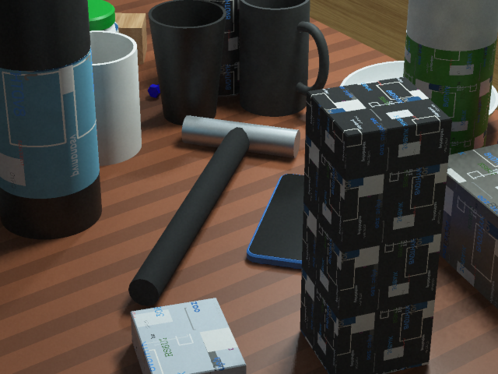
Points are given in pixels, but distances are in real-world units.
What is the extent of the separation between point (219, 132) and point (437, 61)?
9.47 inches

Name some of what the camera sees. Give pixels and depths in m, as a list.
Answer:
- box (372,224): 0.794 m
- cup (187,56): 1.154 m

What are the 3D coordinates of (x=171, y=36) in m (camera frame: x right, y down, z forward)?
(-0.073, -0.142, 1.144)

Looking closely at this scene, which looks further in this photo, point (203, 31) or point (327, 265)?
point (203, 31)

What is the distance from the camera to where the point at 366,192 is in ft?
2.558

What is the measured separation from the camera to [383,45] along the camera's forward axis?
355.5cm

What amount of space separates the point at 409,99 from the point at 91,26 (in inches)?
17.49

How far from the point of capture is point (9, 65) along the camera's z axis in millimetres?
941

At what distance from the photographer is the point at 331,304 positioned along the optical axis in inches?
32.80

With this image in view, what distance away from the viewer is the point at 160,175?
1.113 meters

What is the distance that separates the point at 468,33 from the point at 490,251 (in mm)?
182

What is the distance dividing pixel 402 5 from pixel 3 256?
117.67 inches

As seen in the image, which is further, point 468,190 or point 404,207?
point 468,190

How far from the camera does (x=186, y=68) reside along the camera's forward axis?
3.810ft

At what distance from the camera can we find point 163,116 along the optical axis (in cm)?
121.8

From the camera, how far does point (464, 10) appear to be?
0.970 meters

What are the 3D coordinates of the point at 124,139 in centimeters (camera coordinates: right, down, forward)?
(-11.6, -4.4, 112.7)

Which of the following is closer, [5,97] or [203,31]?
[5,97]
